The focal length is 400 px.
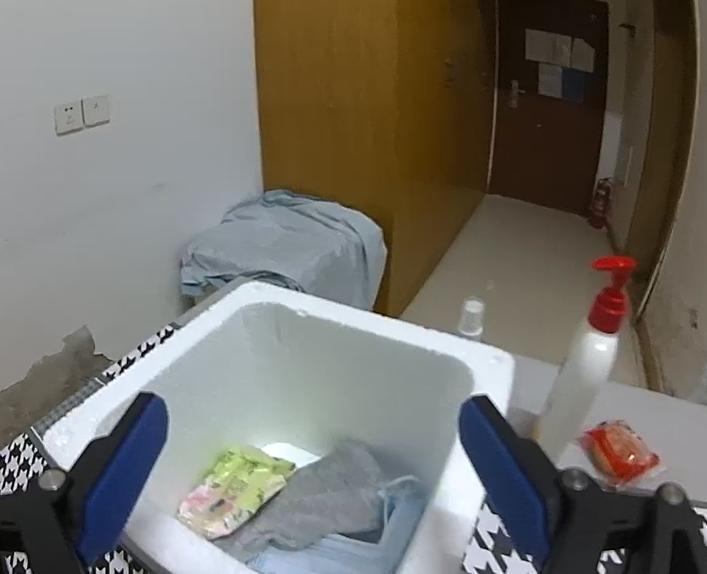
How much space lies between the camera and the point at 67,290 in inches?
35.40

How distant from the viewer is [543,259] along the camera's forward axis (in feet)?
7.90

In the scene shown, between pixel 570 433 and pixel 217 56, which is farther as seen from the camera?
pixel 217 56

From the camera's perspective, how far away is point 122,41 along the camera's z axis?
0.81 meters

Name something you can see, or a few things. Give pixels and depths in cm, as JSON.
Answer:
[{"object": "red packet", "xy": [620, 453], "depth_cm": 28.0}, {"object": "blue face mask", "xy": [344, 555], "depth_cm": 19.8}, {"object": "white foam box", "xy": [488, 366], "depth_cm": 19.2}, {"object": "small cup", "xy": [472, 316], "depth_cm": 30.3}, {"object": "green-pink packet", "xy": [238, 485], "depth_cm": 22.7}, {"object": "grey cloth", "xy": [325, 501], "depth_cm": 22.5}]

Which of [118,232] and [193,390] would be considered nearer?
[193,390]

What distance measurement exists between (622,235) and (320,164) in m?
2.30

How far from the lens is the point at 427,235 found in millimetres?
1900

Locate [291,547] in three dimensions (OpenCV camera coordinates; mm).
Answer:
(-35, 162, 203)

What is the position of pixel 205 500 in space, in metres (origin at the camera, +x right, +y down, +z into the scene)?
(-0.092, 0.138, 0.213)

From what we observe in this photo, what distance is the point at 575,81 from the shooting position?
2.70 m

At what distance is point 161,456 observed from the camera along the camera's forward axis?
18.6 centimetres

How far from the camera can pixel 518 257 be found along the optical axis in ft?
7.88

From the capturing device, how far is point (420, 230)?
176.1cm

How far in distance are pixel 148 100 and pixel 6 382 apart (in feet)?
3.07

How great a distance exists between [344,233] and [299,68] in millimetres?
640

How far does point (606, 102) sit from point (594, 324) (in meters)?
3.58

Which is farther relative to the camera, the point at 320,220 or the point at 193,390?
the point at 320,220
